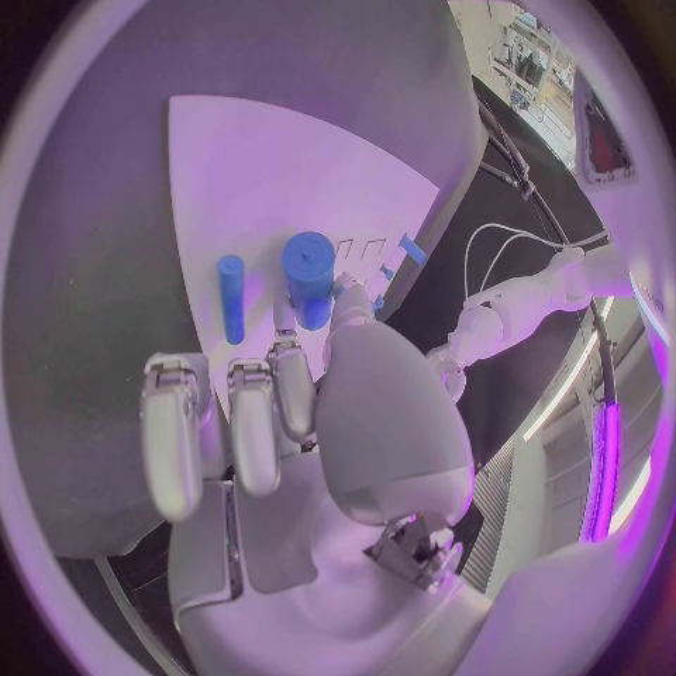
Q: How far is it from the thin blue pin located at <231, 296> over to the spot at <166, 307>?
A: ~3.9 centimeters
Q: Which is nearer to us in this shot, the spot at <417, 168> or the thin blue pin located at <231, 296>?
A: the thin blue pin located at <231, 296>
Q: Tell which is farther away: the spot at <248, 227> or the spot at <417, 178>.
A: the spot at <417, 178>
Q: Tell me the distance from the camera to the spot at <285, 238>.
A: ~11.7 centimeters
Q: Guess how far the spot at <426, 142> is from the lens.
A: ~15.3 centimeters
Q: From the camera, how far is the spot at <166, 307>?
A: ~8.2 centimeters
